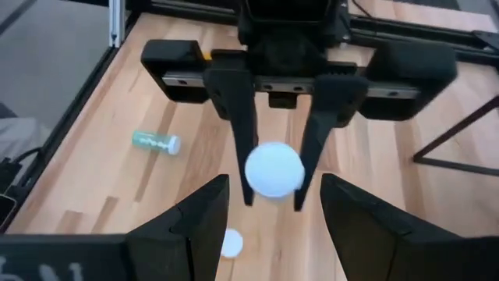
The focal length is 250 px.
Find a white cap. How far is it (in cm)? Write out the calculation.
Position in the image: (274, 168)
Edge pixels: (262, 143), (285, 196)
Span in pixels = sqrt((285 - 262)**2 + (196 - 143)**2) = 58 px
Actual span ~ 2.6 cm
Depth = focal length * actual span / span in pixels = 250 * 2.6 / 58 = 11.2 cm
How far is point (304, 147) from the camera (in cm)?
14.3
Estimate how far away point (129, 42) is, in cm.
46.9
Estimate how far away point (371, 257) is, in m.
0.068
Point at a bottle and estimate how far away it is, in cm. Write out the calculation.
Position in the image: (161, 143)
Edge pixels: (132, 135), (179, 146)
Span in pixels = sqrt((179 - 132)**2 + (146 - 135)**2) = 48 px
Actual span ~ 6.7 cm
Depth = focal length * actual span / span in pixels = 250 * 6.7 / 48 = 34.9 cm
